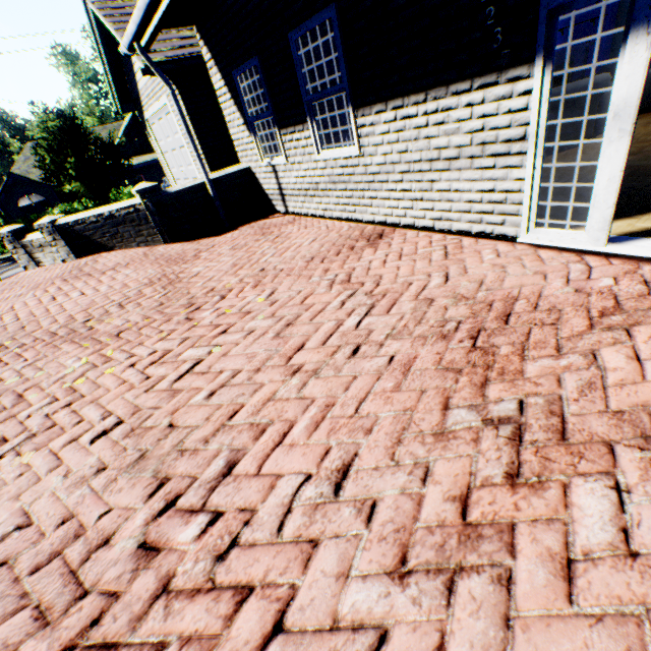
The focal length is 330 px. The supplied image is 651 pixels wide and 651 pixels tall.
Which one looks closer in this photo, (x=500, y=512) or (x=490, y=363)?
(x=500, y=512)

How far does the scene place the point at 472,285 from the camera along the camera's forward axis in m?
3.06

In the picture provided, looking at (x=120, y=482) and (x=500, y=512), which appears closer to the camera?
(x=500, y=512)

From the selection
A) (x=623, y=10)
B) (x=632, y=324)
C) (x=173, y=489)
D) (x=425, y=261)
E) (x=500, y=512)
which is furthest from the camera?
(x=623, y=10)

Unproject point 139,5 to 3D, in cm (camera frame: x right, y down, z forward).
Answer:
(-251, -433, 440)

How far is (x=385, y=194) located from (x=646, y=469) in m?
4.07

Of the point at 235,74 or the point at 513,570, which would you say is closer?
the point at 513,570

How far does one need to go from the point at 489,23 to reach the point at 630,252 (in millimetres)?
2268

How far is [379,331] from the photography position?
2.77 meters

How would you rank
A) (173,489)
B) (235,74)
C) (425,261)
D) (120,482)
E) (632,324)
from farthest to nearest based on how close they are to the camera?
(235,74)
(425,261)
(632,324)
(120,482)
(173,489)

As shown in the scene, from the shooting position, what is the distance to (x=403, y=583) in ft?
4.29

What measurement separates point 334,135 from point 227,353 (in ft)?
13.4

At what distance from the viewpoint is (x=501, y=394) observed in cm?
197

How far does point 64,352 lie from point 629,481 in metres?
4.76

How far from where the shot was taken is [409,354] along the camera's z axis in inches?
96.1

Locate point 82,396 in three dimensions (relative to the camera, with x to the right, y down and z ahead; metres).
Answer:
(-2.13, 0.62, 2.85)

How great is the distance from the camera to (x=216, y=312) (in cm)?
372

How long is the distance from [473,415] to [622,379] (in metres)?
0.87

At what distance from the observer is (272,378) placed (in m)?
2.54

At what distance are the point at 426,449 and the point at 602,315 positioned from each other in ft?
5.65

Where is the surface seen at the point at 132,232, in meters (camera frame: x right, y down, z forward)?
(-3.97, -1.92, 6.71)

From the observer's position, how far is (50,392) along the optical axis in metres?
2.99

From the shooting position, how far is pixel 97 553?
168 centimetres
